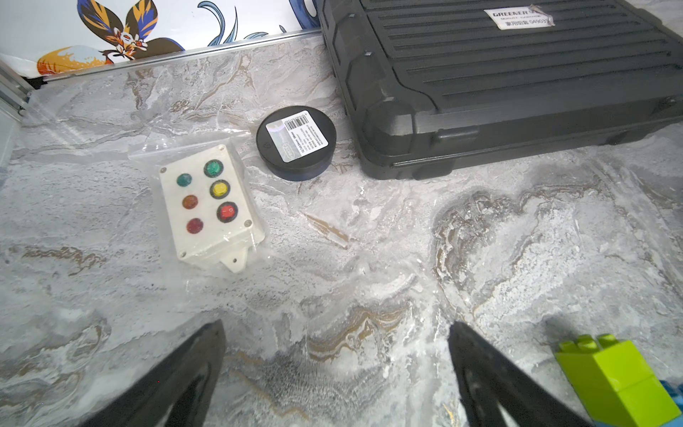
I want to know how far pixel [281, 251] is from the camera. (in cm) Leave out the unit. 21.3
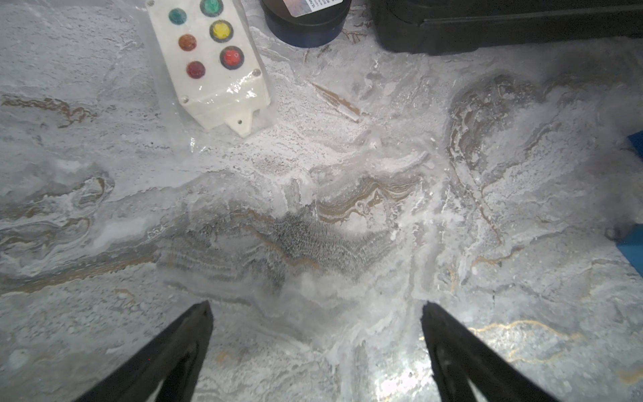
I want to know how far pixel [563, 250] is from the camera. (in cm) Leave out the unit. 17.3
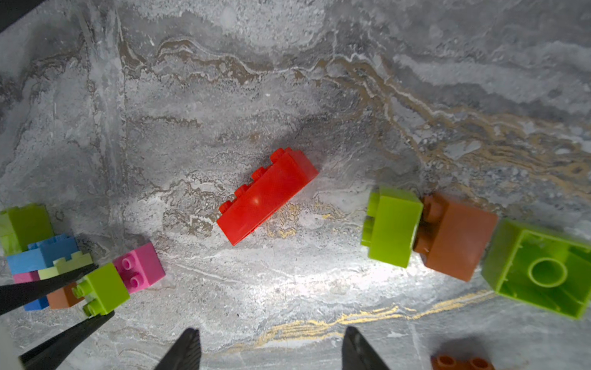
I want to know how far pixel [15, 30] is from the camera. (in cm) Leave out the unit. 23.1
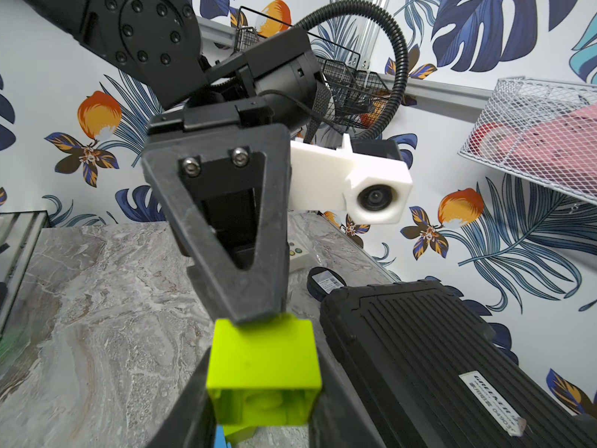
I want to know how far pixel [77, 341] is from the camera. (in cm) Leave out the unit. 29.7
